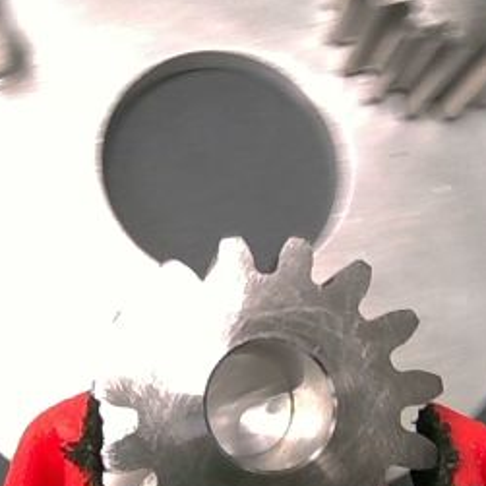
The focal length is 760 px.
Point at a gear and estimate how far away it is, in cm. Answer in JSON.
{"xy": [264, 392], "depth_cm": 9.1}
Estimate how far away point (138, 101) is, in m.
0.158
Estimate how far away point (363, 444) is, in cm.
8.5
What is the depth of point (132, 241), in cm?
15.0
